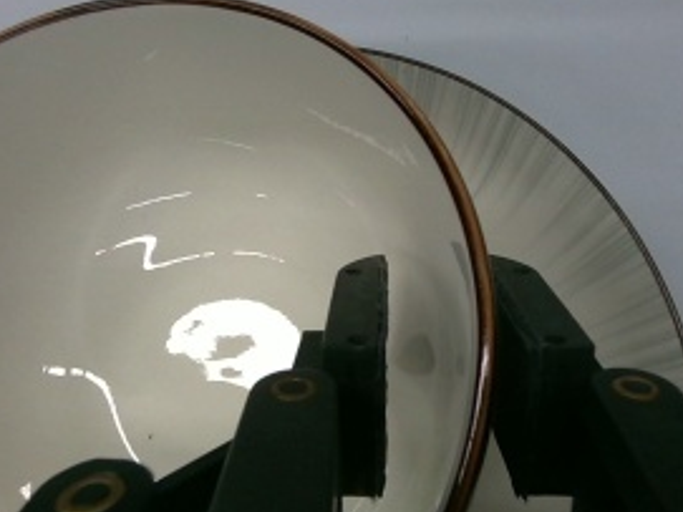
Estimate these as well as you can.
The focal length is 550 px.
Query: How far back from the lens is pixel x=84, y=432 (mm)?
Result: It's 122 mm away.
Query: i need the depth for pixel x=172, y=306
Measure in mm.
Result: Its depth is about 140 mm.
Query: Along the viewing direction, how far away is pixel x=64, y=392 (mm)?
Result: Somewhere near 121 mm.
Query: Estimate the real-world distance between pixel x=64, y=392 and pixel x=109, y=89. Measure in mm.
Result: 64 mm
Query: Estimate depth: pixel x=568, y=29. Measure in mm.
Result: 154 mm.
Query: Find which of pixel x=278, y=261 and pixel x=464, y=34 lies farther from the camera.
Result: pixel x=464, y=34
Query: What's the camera's distance to pixel x=109, y=89 (mm)?
Result: Depth: 109 mm.
